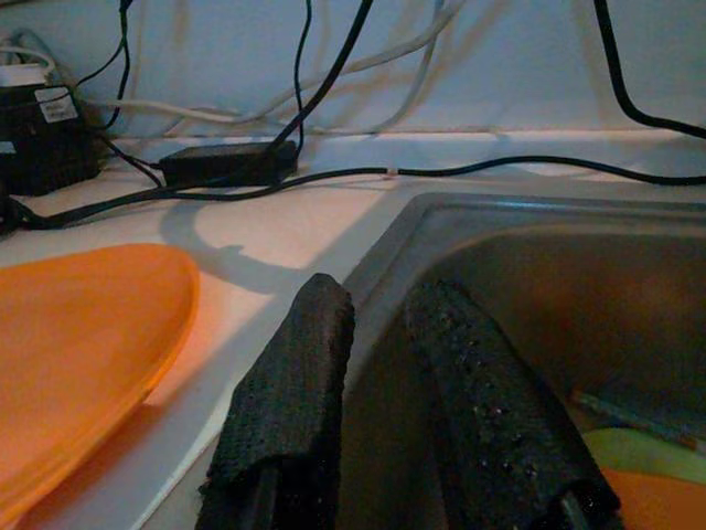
Question: Estimate the real-world distance between the spot at (x=210, y=110) and the spot at (x=85, y=210).
Answer: 0.165 m

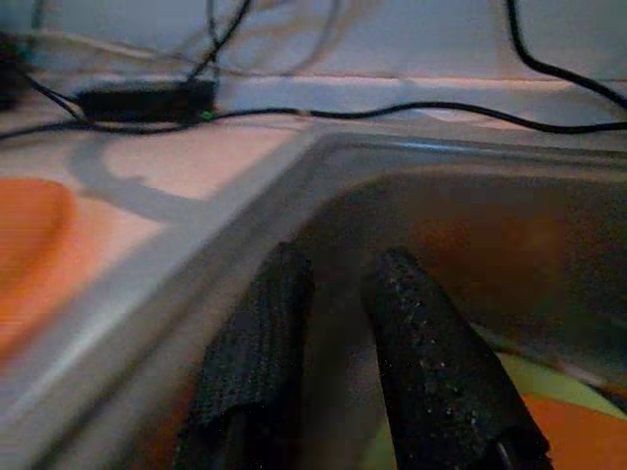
Question: Estimate the real-world distance between the spot at (x=376, y=39) and the spot at (x=222, y=47).
Answer: 0.131 m

